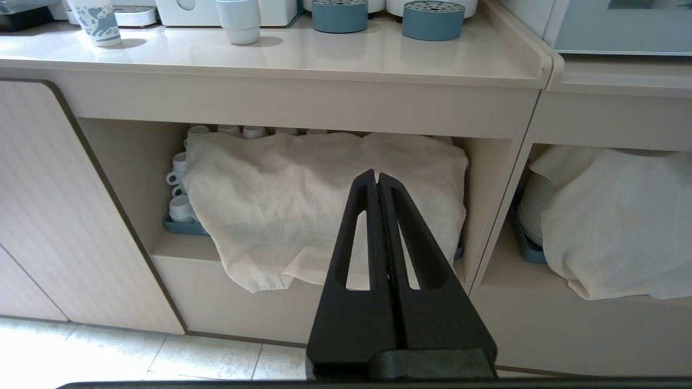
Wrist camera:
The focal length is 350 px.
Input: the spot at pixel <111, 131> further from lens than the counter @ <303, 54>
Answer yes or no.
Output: Yes.
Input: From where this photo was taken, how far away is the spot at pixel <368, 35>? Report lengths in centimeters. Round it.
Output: 73 centimeters or so.
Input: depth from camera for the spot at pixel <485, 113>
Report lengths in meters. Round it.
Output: 0.58 meters or so.
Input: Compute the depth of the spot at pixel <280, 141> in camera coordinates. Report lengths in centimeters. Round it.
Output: Somewhere near 94 centimeters.
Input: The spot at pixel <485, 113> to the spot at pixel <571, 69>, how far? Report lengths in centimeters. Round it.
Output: The distance is about 15 centimeters.
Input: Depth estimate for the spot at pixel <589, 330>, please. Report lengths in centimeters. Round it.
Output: Estimated at 91 centimeters.
